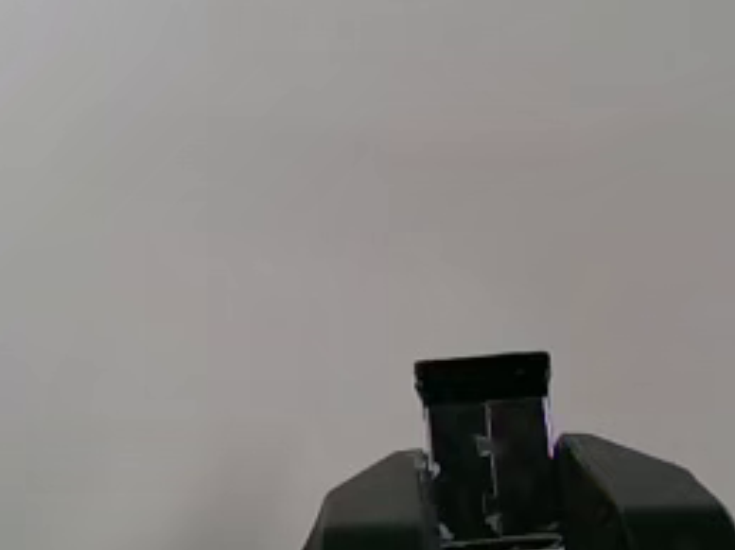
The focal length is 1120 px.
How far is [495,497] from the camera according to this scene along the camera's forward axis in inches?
3.91

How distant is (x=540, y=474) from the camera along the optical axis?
0.327 feet

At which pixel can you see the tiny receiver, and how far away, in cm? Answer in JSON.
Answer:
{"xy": [486, 432], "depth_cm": 10.3}

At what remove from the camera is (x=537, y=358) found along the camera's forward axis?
0.349 ft

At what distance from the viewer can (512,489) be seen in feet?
0.327

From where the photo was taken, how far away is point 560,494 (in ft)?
0.312

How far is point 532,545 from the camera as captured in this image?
3.86 inches
